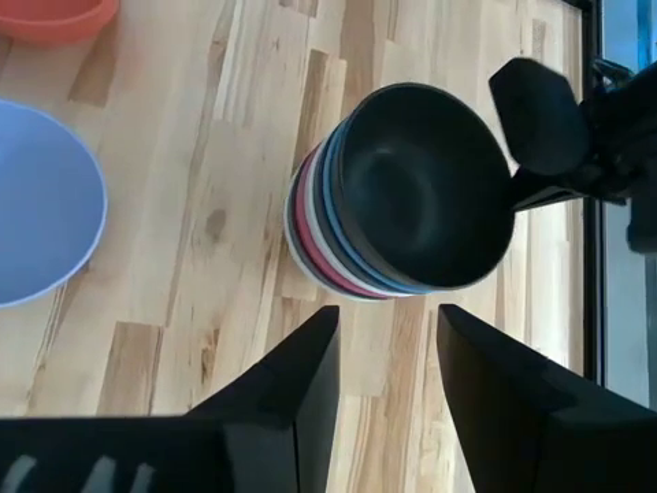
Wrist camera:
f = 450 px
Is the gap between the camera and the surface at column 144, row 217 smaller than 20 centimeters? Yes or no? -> No.
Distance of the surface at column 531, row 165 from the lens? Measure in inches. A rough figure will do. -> 10 inches.
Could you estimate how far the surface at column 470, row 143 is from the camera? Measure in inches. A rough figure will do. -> 14 inches.
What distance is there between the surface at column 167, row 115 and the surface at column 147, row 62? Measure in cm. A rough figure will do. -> 6 centimeters.
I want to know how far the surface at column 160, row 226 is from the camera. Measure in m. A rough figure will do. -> 0.42 meters.
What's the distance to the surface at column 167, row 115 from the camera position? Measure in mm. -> 436 millimeters.
